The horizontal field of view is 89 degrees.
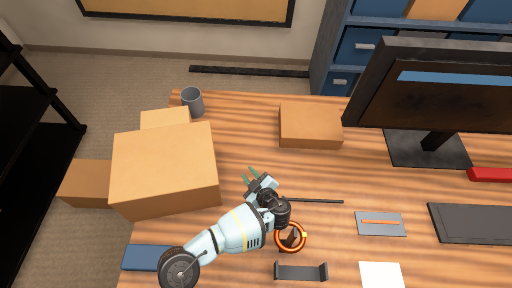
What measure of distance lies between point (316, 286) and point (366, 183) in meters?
0.509

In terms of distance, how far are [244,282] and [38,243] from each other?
5.185 feet

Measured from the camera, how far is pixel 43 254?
5.511ft

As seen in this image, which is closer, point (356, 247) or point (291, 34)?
point (356, 247)

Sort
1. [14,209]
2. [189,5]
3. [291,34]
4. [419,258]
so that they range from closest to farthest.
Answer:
[419,258], [14,209], [189,5], [291,34]

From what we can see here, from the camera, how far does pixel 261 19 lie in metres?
2.291

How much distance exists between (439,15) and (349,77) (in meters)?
0.695

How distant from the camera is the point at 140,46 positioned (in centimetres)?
264.3

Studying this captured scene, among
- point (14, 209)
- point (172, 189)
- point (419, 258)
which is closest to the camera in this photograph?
point (172, 189)

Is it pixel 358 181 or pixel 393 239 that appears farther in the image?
pixel 358 181

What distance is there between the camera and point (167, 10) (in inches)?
88.49

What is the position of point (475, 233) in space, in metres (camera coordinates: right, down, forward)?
(0.904, 0.368, 1.075)

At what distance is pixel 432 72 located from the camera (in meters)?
0.864

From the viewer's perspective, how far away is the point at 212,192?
3.234 ft

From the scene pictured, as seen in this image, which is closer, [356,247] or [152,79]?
[356,247]

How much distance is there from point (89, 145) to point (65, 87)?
0.777m

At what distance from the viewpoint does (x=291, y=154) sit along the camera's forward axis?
1278 mm

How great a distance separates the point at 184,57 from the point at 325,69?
1495 millimetres

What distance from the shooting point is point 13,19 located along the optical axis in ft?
7.987

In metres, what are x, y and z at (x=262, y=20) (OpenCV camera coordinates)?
(0.057, -1.087, 2.299)

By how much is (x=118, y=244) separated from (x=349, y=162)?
1553 millimetres

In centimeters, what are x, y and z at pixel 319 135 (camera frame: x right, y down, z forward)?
(30.1, -4.0, 123.6)

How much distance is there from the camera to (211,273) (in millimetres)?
978
